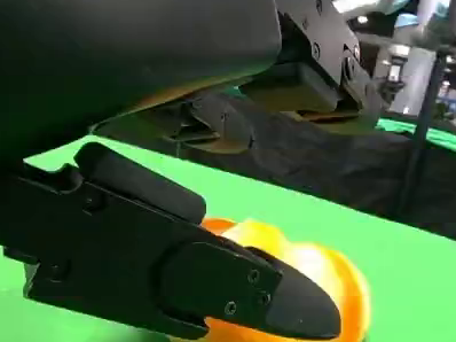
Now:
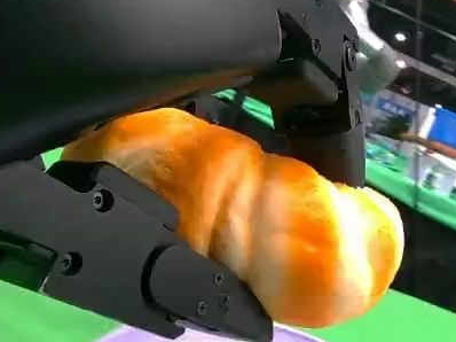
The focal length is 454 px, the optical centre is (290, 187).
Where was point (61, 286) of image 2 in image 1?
on the gripper
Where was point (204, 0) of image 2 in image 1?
moved
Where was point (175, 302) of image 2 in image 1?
on the gripper
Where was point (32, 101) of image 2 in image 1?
on the gripper
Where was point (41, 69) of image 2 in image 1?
on the gripper
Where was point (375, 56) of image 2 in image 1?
out of view
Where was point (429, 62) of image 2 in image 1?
out of view
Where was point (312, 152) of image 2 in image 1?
out of view
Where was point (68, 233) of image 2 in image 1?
on the gripper
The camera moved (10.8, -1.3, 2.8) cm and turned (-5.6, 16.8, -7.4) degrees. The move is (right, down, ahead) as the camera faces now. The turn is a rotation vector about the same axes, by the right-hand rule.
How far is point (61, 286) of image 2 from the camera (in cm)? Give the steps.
Match in image 1: it moves with the camera, so can't triangulate
Estimated depth ≈ 7.7 cm
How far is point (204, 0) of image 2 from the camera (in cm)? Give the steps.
Match in image 1: it moved, so can't triangulate
Estimated depth ≈ 7.4 cm
